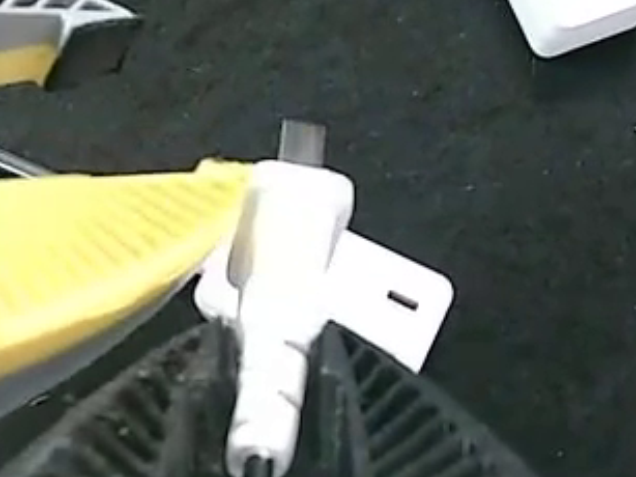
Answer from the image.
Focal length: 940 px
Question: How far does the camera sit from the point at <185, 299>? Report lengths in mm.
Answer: about 205 mm

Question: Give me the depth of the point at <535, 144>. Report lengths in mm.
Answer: about 213 mm

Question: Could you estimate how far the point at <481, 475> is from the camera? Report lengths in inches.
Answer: about 3.9 in

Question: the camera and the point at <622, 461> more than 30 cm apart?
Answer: no

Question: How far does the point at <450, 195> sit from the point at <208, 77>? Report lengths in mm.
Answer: about 61 mm

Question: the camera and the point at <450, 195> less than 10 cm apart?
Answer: no

